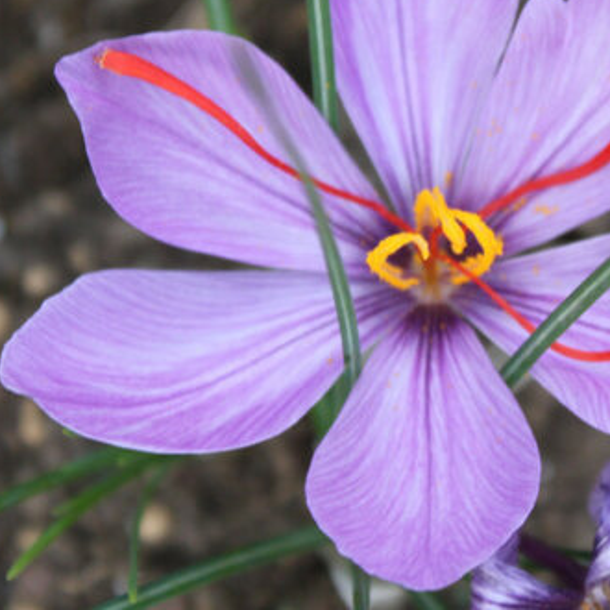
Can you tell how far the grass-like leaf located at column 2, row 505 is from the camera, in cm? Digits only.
15.3
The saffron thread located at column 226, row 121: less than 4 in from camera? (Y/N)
N.
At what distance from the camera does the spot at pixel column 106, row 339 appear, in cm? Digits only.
15.1
